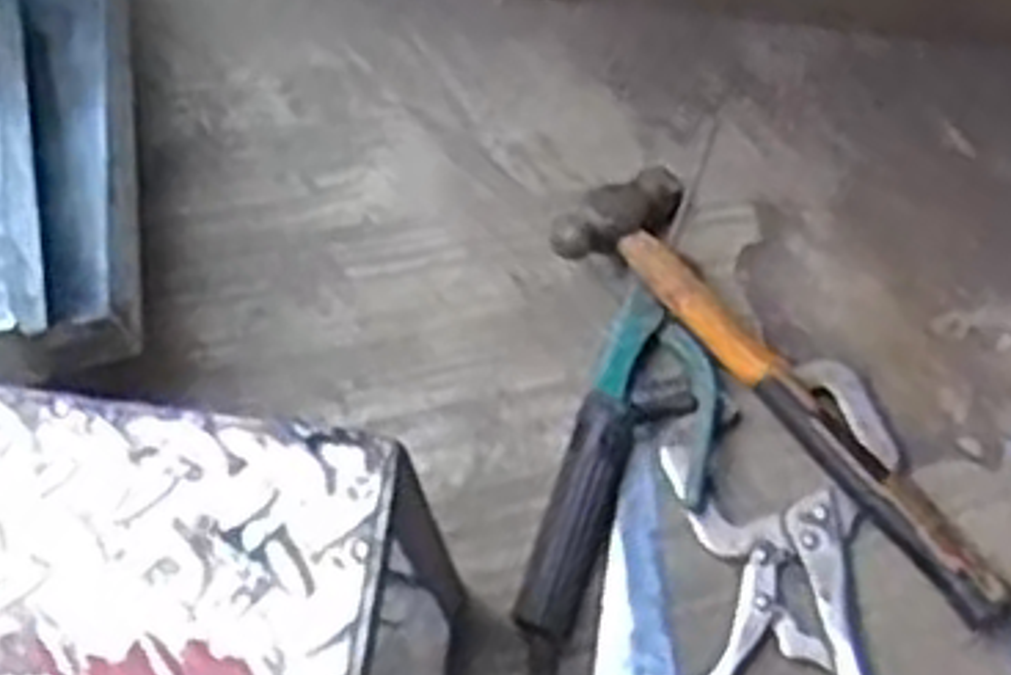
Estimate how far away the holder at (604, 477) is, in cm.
85.8
